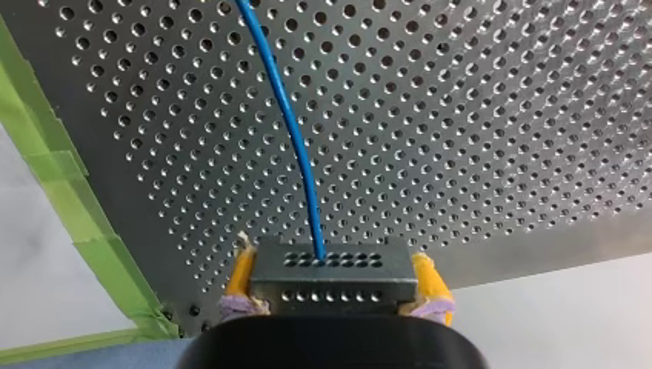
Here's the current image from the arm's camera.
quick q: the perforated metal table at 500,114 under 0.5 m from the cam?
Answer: yes
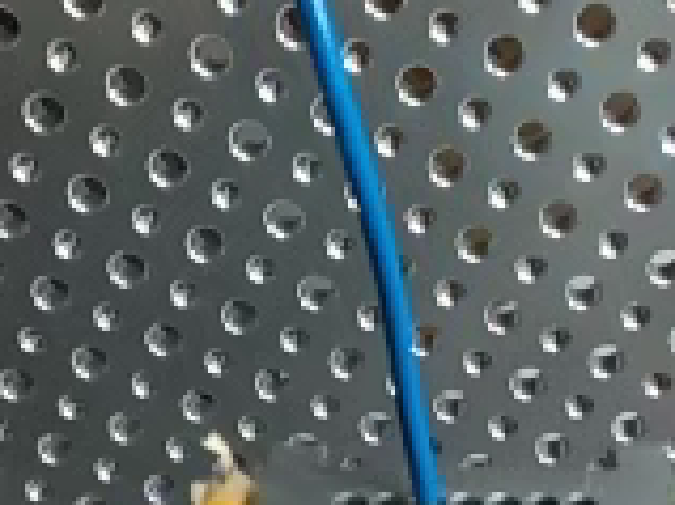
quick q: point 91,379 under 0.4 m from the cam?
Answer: yes
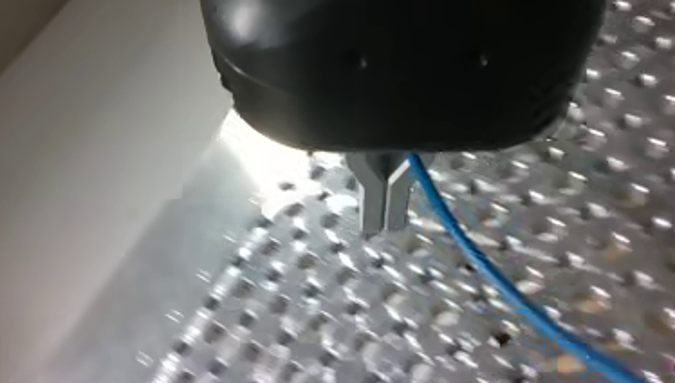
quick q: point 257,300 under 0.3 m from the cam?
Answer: yes
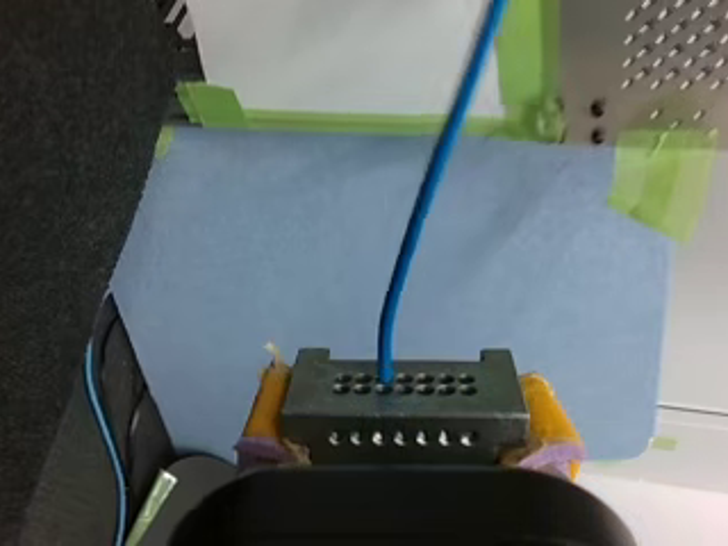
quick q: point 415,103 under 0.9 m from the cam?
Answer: yes
